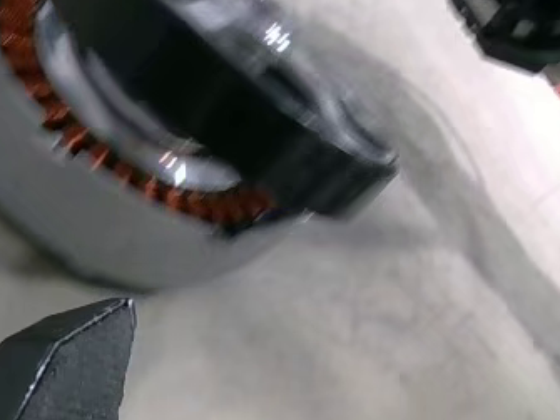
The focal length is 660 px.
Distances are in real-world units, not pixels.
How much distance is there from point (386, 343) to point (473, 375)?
0.154ft

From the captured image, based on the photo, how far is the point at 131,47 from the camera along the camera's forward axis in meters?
0.106

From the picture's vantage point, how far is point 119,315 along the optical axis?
9.7 centimetres

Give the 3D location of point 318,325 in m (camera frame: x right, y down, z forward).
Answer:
(0.011, 0.032, 0.182)

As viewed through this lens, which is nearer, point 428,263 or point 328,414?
point 328,414

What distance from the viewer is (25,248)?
13.4cm

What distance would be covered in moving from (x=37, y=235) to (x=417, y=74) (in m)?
0.258

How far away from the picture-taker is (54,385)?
2.82 inches

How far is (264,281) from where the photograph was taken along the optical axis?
0.177 m

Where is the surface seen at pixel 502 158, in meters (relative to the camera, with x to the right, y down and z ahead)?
(0.125, -0.029, 0.374)

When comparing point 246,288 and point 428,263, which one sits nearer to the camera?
point 246,288

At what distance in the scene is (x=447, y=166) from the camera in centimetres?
31.5

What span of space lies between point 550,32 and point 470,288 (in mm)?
102

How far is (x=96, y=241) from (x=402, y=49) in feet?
0.845

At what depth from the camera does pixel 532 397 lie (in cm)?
24.8

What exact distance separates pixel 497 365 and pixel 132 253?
162mm

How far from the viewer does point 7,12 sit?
0.129m

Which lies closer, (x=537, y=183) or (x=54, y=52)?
(x=54, y=52)

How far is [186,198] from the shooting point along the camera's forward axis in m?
0.135

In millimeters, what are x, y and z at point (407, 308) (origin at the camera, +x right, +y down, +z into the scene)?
(43, 33, 220)

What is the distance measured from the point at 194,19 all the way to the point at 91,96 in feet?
0.118

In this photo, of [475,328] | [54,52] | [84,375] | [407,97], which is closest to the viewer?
[84,375]

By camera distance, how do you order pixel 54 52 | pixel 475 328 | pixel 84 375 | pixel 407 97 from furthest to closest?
pixel 407 97 → pixel 475 328 → pixel 54 52 → pixel 84 375
